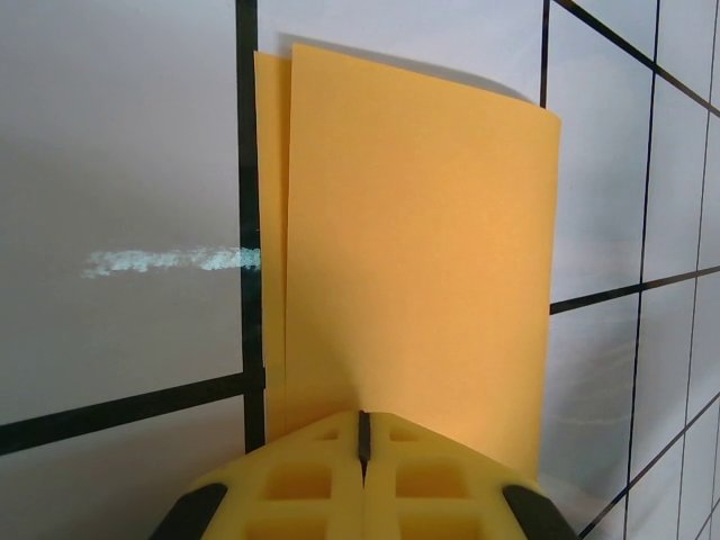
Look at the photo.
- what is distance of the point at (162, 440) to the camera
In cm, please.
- around 7.0 cm
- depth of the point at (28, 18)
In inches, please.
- around 2.2 in
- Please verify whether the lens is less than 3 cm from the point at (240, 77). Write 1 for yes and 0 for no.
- 0
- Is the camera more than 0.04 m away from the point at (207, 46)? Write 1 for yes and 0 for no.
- 1
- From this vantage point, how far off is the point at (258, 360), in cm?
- around 8.0 cm
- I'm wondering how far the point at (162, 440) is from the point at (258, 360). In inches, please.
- around 0.8 in
